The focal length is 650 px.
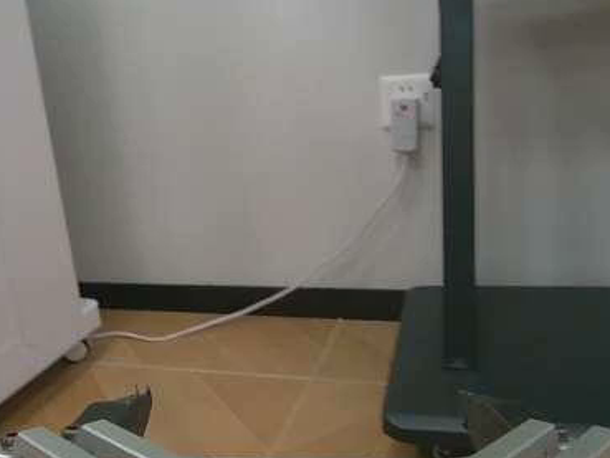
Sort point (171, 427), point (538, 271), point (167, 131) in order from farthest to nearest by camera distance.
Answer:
point (167, 131) > point (538, 271) > point (171, 427)

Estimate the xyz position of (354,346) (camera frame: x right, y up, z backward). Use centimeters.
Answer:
(8.4, -20.3, -111.1)

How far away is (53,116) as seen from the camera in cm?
126.4

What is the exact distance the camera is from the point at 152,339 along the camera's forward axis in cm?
118.8

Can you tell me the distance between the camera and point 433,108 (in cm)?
108.0

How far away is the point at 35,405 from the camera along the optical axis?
0.983 meters

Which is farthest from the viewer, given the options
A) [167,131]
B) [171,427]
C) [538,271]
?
[167,131]

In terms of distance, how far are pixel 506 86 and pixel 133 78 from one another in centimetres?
66.2

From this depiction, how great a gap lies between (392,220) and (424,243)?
0.224 feet

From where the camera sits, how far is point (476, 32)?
104.1cm

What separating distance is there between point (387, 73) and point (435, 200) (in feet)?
0.751

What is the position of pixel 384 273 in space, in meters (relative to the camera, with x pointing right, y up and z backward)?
(0.143, -0.082, -1.181)

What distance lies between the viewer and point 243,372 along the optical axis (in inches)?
41.09

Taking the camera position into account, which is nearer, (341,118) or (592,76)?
(592,76)

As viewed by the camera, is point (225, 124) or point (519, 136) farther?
point (225, 124)

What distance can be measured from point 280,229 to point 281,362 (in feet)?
0.871

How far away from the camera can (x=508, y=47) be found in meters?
1.035

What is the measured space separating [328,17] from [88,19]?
45.4cm

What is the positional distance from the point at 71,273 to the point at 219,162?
0.338 meters

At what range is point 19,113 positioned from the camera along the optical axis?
93.3 cm

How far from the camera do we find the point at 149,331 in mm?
1222

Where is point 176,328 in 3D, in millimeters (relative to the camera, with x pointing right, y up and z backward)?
(-248, -192, -1229)

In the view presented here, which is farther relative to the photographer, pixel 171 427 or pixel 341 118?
pixel 341 118
